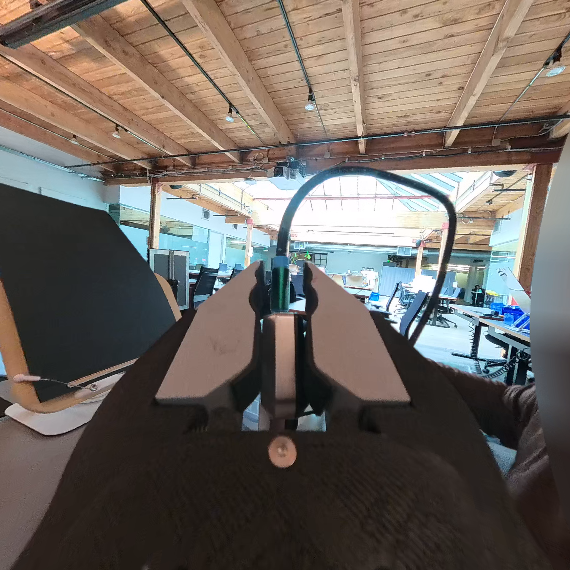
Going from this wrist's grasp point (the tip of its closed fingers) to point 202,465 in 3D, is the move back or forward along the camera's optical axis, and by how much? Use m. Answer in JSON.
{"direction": "back", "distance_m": 0.105}

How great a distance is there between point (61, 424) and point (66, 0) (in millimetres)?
3181

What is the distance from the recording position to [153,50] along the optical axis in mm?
2780

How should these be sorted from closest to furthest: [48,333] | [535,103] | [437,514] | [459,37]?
[437,514] → [48,333] → [459,37] → [535,103]

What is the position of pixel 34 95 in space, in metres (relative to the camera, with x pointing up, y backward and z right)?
(3.008, -3.795, -3.969)

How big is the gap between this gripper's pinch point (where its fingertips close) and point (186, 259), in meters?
1.216

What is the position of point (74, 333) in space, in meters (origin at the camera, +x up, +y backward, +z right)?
(-0.083, -0.409, -0.359)

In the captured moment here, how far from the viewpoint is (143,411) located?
61 mm

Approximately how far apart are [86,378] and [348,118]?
440.7 cm

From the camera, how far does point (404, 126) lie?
371.7cm

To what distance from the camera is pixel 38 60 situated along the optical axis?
9.674 feet

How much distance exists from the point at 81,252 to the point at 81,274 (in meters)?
0.066

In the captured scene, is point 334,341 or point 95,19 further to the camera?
point 95,19

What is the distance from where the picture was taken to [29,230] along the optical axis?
451 mm

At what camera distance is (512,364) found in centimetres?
249.3

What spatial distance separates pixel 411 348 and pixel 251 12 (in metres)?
3.416

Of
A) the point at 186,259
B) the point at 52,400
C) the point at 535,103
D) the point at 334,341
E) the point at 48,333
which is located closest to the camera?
the point at 334,341

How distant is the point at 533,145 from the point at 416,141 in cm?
151.7

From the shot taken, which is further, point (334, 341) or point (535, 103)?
point (535, 103)

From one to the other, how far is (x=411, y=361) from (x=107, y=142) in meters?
6.508

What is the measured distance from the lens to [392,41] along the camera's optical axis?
2.411 metres

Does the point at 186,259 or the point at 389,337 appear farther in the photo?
the point at 186,259

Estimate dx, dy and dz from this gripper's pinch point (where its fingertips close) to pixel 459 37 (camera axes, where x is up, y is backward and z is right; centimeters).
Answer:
(239.6, -218.0, 169.8)

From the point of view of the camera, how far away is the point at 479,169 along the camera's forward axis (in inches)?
144.55

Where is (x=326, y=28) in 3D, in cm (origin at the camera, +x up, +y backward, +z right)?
(251.1, -233.7, 40.8)

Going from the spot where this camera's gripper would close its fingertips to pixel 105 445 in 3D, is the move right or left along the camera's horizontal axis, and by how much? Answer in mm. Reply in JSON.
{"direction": "left", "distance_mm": 40}

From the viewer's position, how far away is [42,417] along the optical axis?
435 mm
